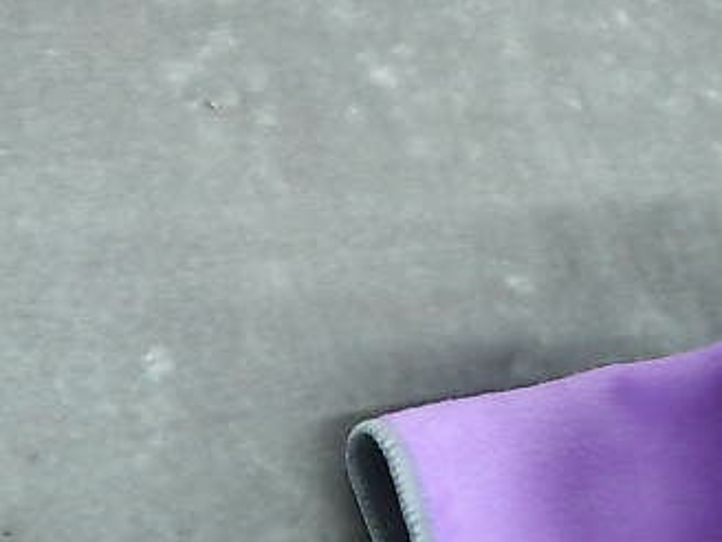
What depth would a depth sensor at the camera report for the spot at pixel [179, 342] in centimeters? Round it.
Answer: 28 centimeters
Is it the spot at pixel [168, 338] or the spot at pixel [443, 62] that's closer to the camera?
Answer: the spot at pixel [168, 338]
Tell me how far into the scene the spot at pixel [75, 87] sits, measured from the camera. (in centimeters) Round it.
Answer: 31 centimeters
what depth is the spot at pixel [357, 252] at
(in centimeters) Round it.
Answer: 32 centimeters
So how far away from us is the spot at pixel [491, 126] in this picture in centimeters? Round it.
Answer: 37 centimeters
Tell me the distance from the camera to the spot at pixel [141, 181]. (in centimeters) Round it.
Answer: 30 centimeters
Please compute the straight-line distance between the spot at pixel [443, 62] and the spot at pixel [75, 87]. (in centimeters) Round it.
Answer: 14 centimeters
